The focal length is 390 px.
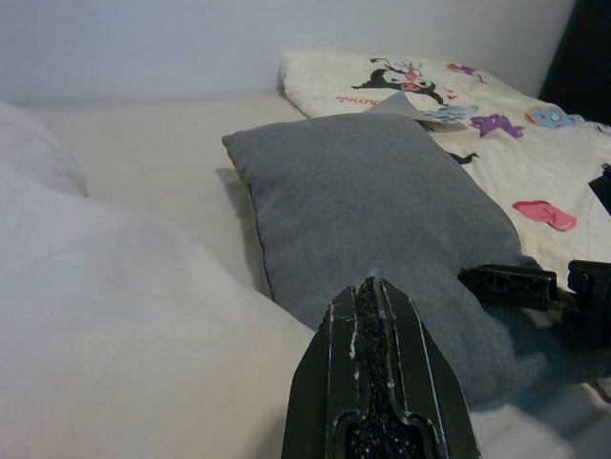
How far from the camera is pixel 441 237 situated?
31.3 cm

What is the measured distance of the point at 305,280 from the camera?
0.316m

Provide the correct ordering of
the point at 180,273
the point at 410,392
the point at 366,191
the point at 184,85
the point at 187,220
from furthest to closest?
1. the point at 184,85
2. the point at 187,220
3. the point at 366,191
4. the point at 180,273
5. the point at 410,392

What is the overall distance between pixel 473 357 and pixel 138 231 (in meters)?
0.227

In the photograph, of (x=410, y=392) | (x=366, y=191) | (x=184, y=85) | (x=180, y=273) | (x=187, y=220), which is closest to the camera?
(x=410, y=392)

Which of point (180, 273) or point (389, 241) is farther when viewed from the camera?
point (389, 241)

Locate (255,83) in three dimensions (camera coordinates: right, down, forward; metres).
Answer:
(-0.120, -0.343, 0.899)

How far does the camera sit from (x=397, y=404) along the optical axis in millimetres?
68

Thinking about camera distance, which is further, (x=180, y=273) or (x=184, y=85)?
(x=184, y=85)

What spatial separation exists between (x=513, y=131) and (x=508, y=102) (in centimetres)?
18.0

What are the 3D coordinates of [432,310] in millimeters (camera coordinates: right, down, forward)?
(88, 55, 272)

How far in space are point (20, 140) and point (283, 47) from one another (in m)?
0.695

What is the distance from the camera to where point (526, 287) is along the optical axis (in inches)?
11.24

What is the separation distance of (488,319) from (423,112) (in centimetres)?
60.8

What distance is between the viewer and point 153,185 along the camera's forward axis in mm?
531

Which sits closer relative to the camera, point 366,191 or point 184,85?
point 366,191

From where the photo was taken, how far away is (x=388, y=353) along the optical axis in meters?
0.077

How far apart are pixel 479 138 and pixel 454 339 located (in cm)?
55.4

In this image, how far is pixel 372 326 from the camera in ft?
0.277

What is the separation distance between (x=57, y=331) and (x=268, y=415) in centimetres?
9.2

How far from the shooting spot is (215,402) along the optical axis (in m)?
0.156

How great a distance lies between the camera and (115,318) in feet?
0.558

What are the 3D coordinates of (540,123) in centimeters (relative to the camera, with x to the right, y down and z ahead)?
(48.9, -22.7, 80.8)
